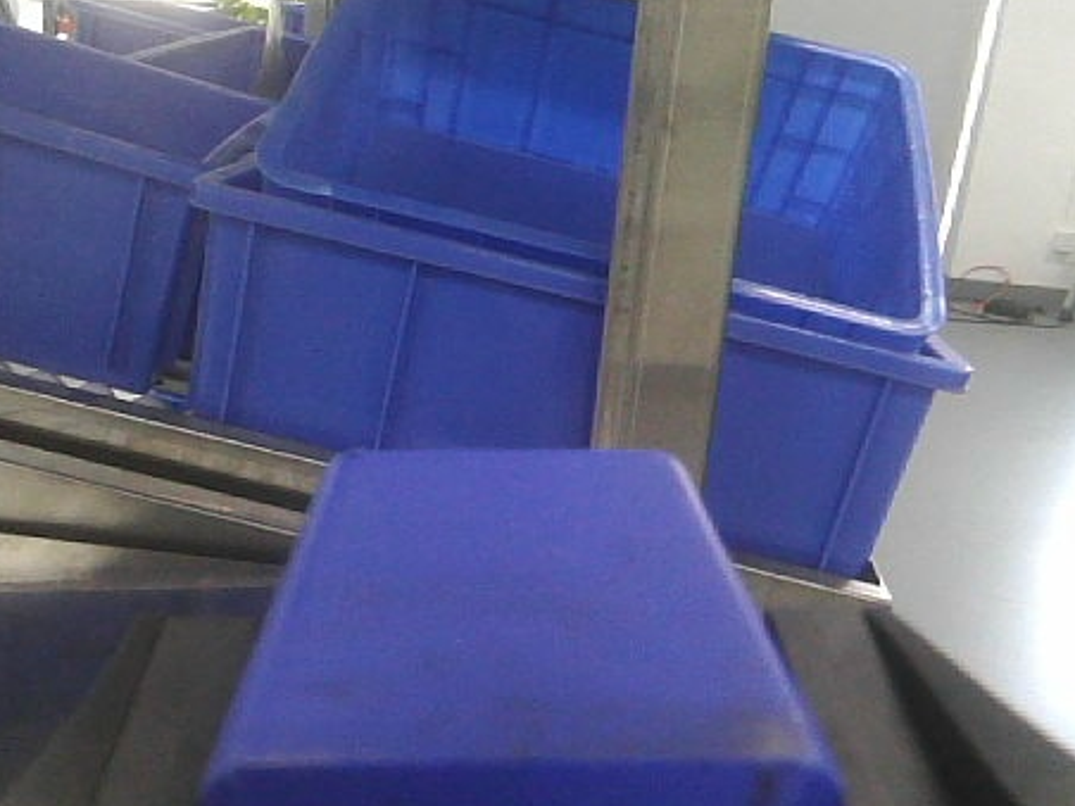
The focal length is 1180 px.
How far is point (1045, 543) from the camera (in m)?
2.541
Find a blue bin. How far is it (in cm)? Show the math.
Position in the image: (522, 754)
Opposite edges: (229, 716), (809, 716)
Span in the image = 809 − 229 = 580 px
Real span ≈ 3.7 cm
Depth = focal length × real span ÷ span in the image = 1180 × 3.7 ÷ 580 = 7.5 cm
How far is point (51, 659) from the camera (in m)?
0.556
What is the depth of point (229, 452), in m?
0.706
